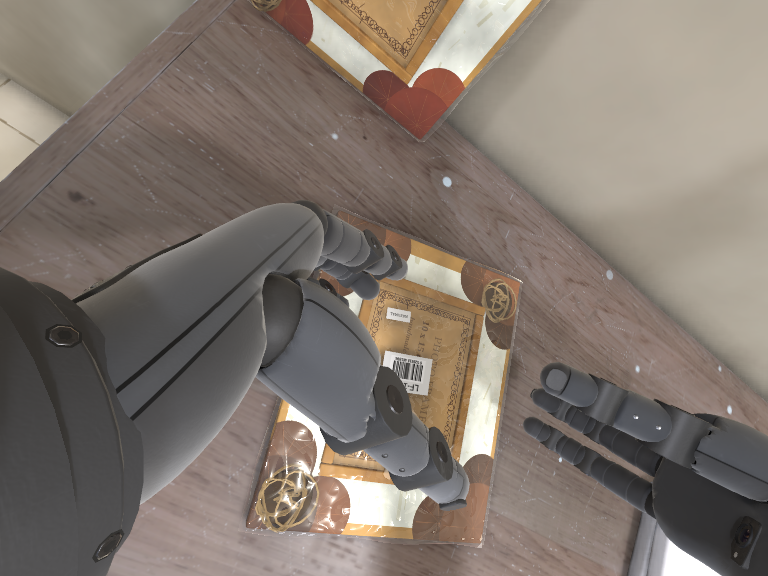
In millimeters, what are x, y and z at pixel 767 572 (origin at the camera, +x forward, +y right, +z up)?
(140, 156, -116)

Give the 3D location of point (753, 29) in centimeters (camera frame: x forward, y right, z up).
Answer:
(19.1, 20.5, 14.4)

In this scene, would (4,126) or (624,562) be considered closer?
(624,562)

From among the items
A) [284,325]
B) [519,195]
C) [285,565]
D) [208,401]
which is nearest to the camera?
[208,401]

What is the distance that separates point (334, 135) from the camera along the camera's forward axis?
291mm

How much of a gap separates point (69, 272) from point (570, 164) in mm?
395

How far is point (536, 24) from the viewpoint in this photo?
0.775 ft

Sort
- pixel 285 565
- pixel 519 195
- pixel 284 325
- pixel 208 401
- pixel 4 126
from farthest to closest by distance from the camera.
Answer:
pixel 4 126 → pixel 519 195 → pixel 285 565 → pixel 284 325 → pixel 208 401

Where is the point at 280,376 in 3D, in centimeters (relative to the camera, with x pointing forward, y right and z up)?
(8.6, -2.6, -2.2)

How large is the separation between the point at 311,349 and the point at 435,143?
298mm

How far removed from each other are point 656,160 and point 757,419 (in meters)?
0.472

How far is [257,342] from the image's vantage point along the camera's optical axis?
0.075 m

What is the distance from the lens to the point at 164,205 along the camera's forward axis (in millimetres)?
235

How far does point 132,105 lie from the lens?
236mm

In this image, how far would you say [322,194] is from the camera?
0.919 ft

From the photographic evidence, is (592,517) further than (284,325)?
Yes

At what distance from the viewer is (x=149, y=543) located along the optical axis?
20.9cm

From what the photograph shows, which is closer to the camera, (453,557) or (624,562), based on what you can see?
(453,557)

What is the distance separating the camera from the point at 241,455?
0.768ft

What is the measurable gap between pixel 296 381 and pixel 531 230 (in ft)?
1.119

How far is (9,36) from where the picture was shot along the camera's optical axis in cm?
64.3

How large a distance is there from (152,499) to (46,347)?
229 mm

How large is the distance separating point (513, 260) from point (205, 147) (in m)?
0.290
